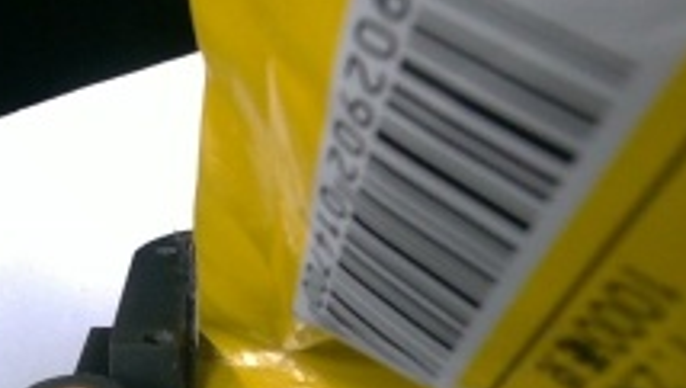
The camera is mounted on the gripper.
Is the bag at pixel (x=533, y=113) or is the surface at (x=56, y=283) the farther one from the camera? surface at (x=56, y=283)
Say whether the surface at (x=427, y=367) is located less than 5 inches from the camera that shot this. Yep.
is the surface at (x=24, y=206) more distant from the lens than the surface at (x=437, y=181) Yep.
